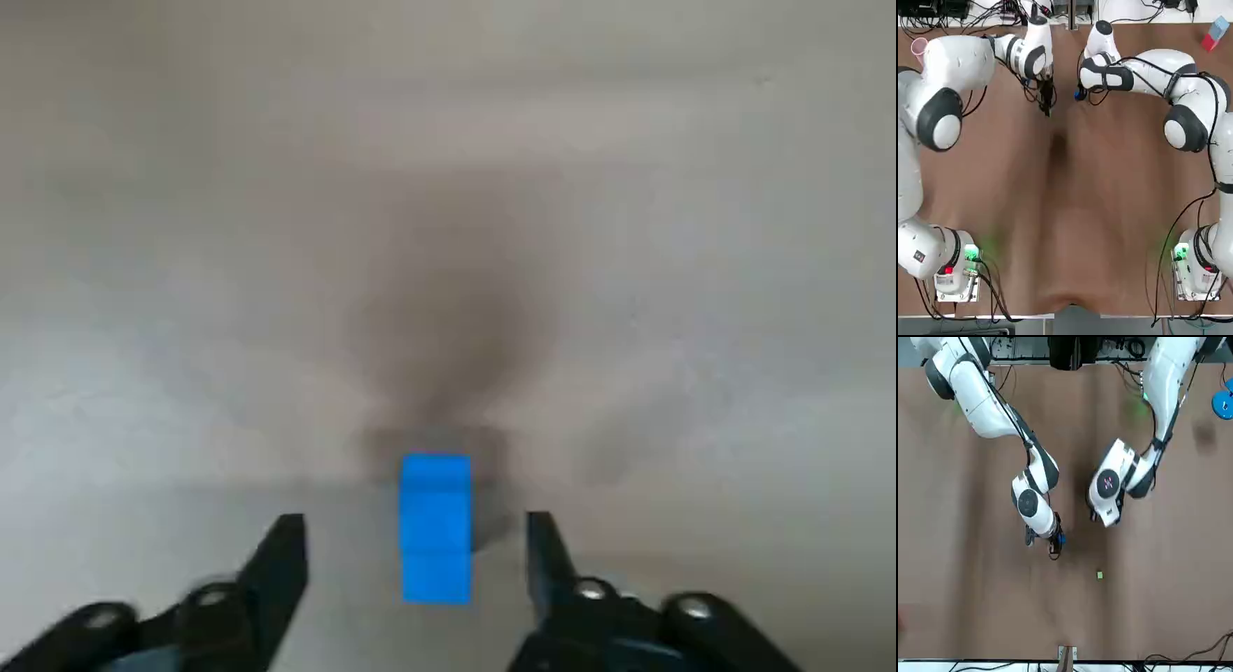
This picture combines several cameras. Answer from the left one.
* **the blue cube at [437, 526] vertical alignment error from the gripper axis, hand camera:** 1 cm up
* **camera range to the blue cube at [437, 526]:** 14 cm
